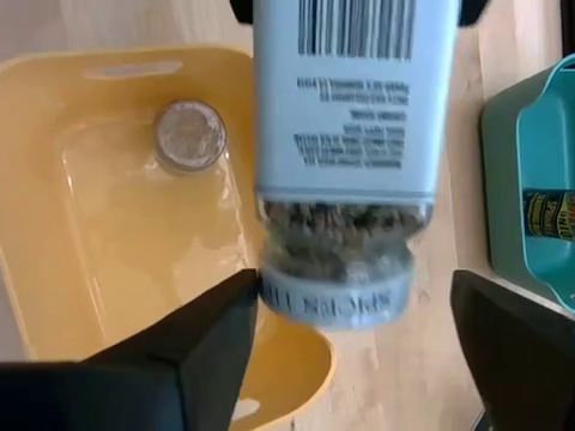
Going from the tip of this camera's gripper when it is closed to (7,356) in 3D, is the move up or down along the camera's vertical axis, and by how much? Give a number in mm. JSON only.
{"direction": "down", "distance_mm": 65}

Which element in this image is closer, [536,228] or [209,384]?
[209,384]

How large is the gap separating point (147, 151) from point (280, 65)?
203 mm

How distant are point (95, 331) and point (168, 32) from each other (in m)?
0.199

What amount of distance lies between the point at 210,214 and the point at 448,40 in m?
0.219

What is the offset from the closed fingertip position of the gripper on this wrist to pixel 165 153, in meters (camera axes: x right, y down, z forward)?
(-0.084, -0.052, 0.105)

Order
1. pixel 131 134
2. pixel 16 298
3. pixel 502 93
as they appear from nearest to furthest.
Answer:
pixel 16 298 → pixel 131 134 → pixel 502 93

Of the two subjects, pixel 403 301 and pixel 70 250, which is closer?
pixel 403 301

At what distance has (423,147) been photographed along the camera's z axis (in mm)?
80

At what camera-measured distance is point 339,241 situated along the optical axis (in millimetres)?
87

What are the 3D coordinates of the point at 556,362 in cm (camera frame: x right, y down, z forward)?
(4.5, 2.5, 6.1)

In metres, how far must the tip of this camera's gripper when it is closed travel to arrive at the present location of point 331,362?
0.134

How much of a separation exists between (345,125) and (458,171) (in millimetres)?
299

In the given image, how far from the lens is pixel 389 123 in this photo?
0.079 metres

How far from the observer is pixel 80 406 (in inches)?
1.60

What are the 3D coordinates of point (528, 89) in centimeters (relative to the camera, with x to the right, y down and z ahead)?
(18.8, -9.8, 28.5)

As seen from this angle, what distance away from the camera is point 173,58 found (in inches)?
7.70

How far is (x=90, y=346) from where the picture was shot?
248 millimetres

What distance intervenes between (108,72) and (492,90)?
0.322 m

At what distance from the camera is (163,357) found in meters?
0.062

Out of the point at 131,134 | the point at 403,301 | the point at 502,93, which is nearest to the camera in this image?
the point at 403,301

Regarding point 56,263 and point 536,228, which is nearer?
point 56,263

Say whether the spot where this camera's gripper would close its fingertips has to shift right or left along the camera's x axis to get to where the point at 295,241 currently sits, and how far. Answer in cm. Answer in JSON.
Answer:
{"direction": "left", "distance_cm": 1.8}

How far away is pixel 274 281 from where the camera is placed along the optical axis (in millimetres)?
96

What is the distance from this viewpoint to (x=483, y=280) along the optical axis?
0.303 ft

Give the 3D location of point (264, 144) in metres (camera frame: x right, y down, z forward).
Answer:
(-0.005, -0.015, 0.083)

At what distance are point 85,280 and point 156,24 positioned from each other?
6.72 inches
